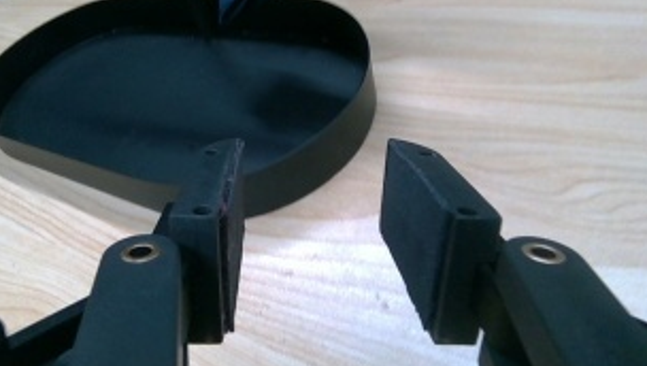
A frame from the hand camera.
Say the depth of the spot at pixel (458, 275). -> About 80 millimeters.
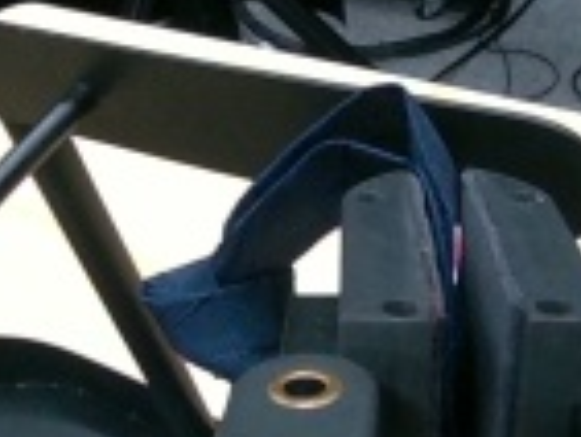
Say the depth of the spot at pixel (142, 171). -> About 455 millimeters.
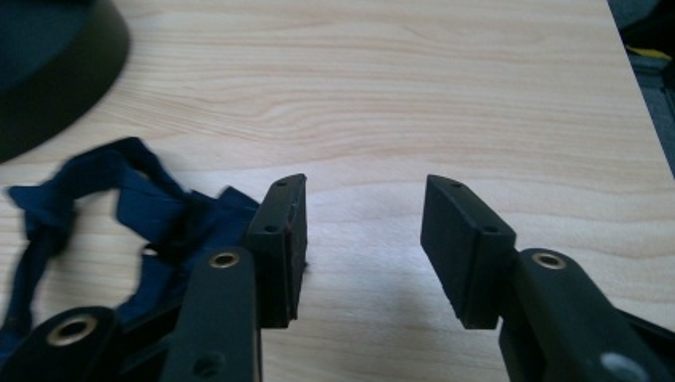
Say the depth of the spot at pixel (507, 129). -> About 161 millimeters.
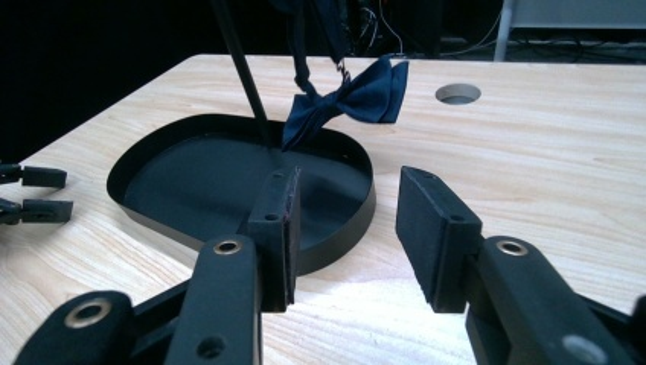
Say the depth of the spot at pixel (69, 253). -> About 317 millimeters.
